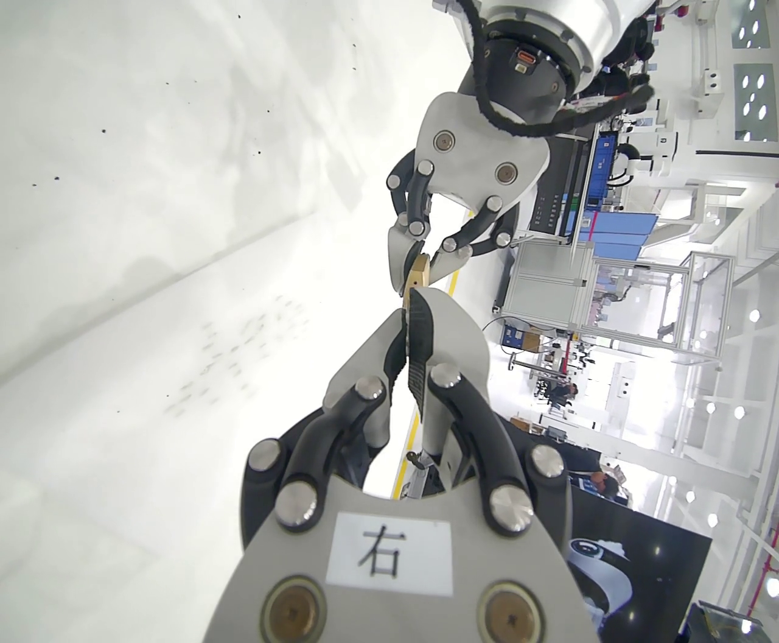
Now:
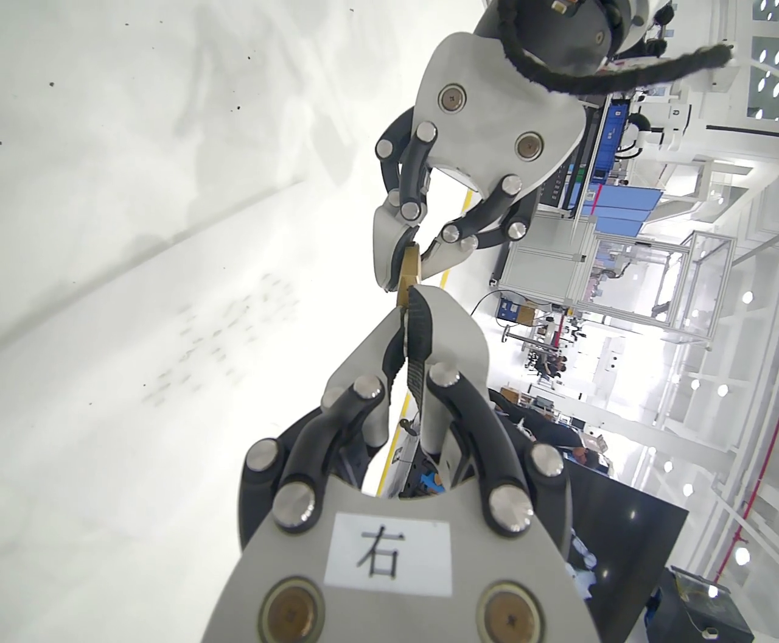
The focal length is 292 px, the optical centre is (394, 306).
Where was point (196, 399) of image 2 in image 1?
[213, 412]
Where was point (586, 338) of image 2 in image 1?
[596, 364]
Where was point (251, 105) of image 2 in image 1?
[270, 148]
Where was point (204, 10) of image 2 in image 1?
[231, 68]
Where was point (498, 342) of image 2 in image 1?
[504, 370]
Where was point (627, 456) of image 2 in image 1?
[647, 487]
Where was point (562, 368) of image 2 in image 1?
[573, 395]
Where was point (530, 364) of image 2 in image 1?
[540, 393]
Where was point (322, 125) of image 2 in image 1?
[331, 164]
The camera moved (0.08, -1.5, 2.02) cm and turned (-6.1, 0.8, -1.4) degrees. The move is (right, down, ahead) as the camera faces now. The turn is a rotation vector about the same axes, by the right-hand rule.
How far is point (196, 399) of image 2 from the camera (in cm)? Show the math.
Match in image 1: (213, 412)
Lens distortion: too large to triangulate
Estimated depth: about 24.0 cm
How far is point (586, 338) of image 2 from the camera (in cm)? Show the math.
Match in image 1: (596, 364)
Lens distortion: small
With the camera's turn undone = (596, 364) rotated by (6.1, -0.8, 1.4) degrees = (586, 337)
Parallax in y = 337 - 338 = -1 px, too small to triangulate
Estimated depth: about 569.7 cm
